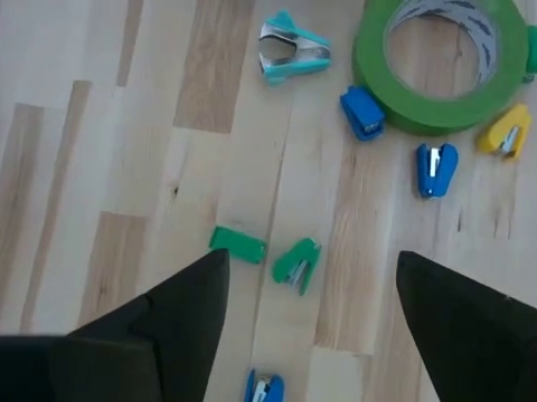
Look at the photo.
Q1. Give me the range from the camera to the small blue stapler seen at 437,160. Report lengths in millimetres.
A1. 259

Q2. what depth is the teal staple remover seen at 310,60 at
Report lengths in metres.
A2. 0.271

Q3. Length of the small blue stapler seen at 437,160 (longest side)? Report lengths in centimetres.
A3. 3.5

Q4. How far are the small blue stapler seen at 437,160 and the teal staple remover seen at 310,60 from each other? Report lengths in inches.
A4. 4.7

